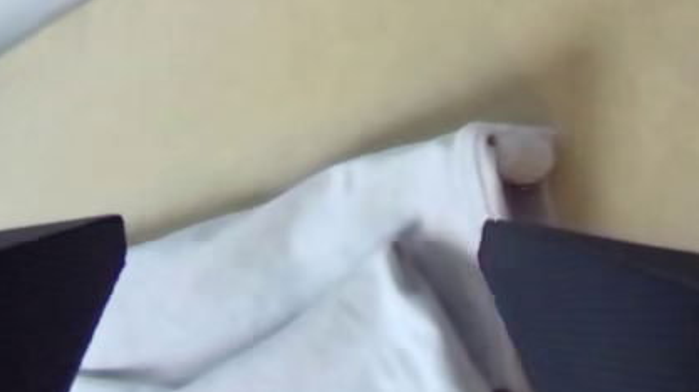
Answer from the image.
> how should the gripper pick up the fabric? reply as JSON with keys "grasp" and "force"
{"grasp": "pinch a raised fold or edge between the jaws", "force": "gentle but firm enough that it doesn't slip"}
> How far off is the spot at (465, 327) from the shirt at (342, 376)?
0.064 m
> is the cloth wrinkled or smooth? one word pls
wrinkled
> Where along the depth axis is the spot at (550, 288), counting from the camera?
0.089 m
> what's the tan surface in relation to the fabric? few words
underneath the fabric
